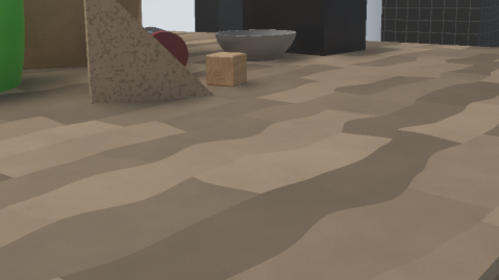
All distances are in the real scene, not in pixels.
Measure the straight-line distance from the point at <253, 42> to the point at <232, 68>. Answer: 15 cm
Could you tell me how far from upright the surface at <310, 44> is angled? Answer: 0 degrees
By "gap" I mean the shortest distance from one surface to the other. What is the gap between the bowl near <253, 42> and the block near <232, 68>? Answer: 12 cm
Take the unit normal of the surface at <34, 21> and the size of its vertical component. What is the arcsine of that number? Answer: 9 degrees
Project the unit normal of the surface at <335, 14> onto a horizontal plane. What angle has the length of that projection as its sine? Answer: 90 degrees
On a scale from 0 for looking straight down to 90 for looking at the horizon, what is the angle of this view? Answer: 74 degrees
